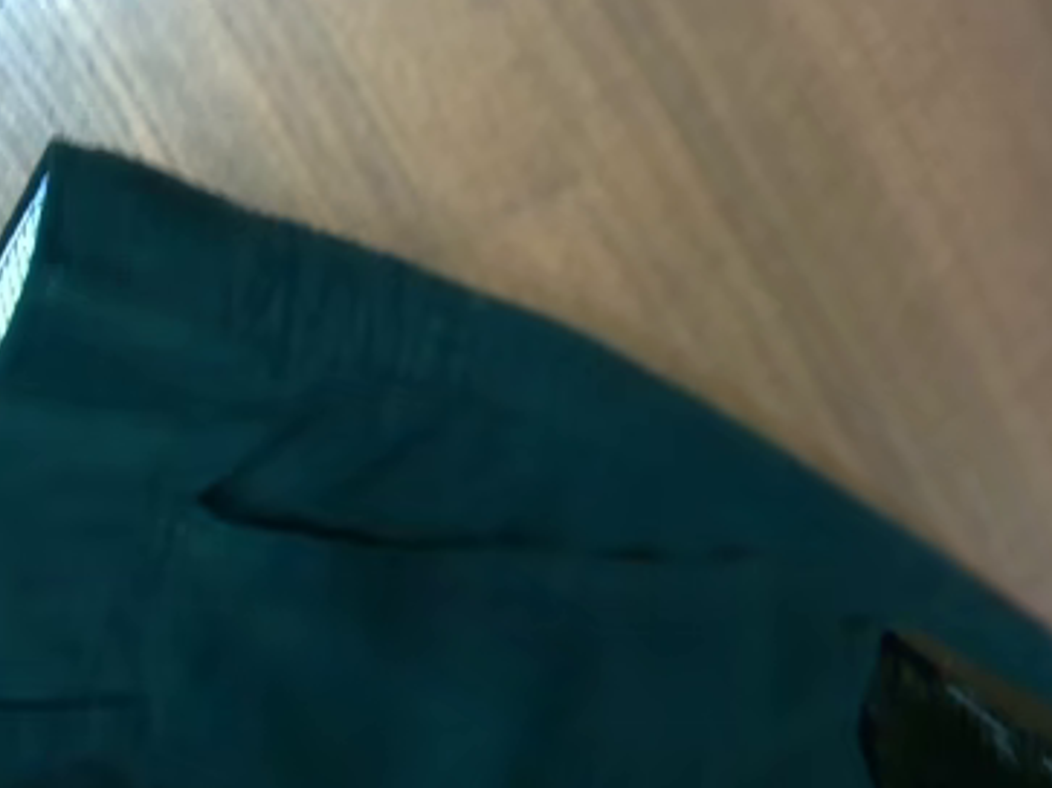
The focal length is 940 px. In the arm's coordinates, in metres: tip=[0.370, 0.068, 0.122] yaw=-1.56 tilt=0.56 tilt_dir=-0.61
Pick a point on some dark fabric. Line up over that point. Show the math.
Dark fabric: pixel (389, 595)
Where the gripper would land: (219, 482)
Gap right in the image ~ 0.044 m
Gap up in the image ~ -0.031 m
Image right, in the arm's axes = (cos(yaw), sin(yaw)) = (cos(-1.56), sin(-1.56)) = (0.011, -1.000)
Image up, in the arm's axes = (-sin(yaw), cos(yaw)) = (1.000, 0.011)
Move = gap right * image right + gap up * image up = 0.044 * (0.011, -1.000) + (-0.031) * (1.000, 0.011) = (-0.031, -0.044) m
Goal = tip + move = (0.370, 0.068) + (-0.031, -0.044) = (0.339, 0.024) m
Distance to move = sqrt((-0.031)**2 + (-0.044)**2) = 0.054 m
Lined up already (within 0.02 m)? 0.054 >= 0.02, so no
